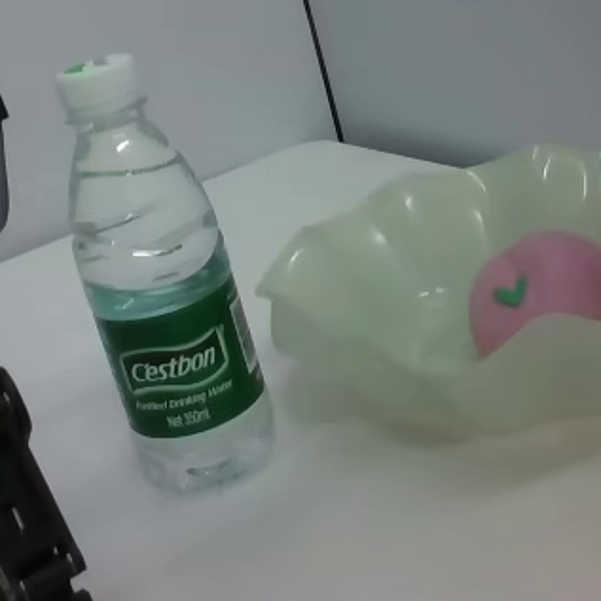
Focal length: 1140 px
A grasp on the bottle at [163, 315] requires a jaw opening of about 58 mm.
At its longest, the bottle at [163, 315] measures roughly 178 mm.
